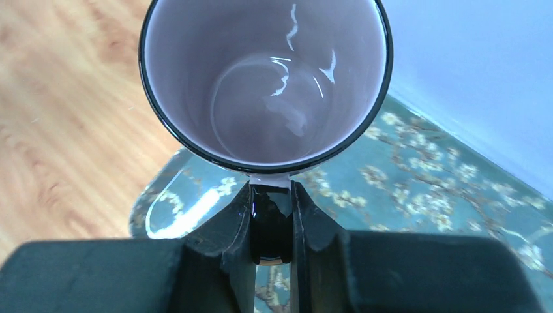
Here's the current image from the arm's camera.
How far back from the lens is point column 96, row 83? approximately 0.364 m
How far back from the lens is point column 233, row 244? approximately 0.074 m
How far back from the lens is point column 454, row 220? approximately 0.300 m
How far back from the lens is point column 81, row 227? approximately 0.321 m
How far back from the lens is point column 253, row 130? approximately 0.150 m
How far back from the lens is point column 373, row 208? approximately 0.305 m
